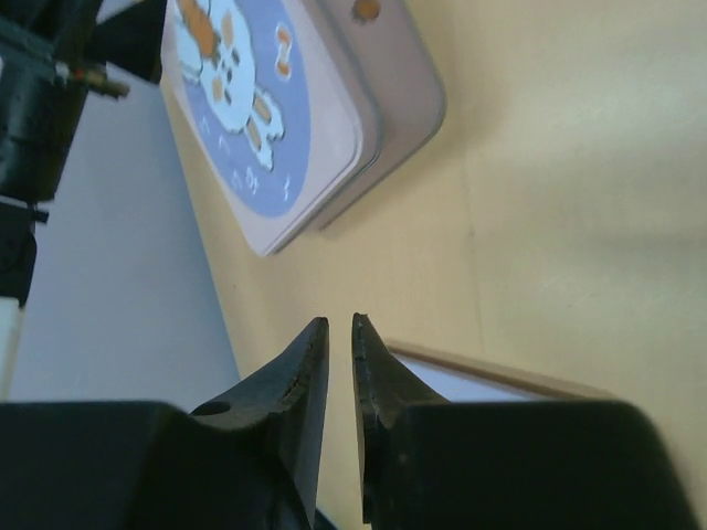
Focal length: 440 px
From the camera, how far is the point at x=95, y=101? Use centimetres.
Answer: 57.6 centimetres.
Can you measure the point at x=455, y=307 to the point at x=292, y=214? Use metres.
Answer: 0.109 metres.
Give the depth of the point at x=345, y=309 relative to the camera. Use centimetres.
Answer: 37.0 centimetres.
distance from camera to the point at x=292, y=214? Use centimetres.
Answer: 24.9 centimetres.
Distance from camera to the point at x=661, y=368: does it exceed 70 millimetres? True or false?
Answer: True.
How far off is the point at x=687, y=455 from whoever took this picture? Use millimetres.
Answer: 171 millimetres.
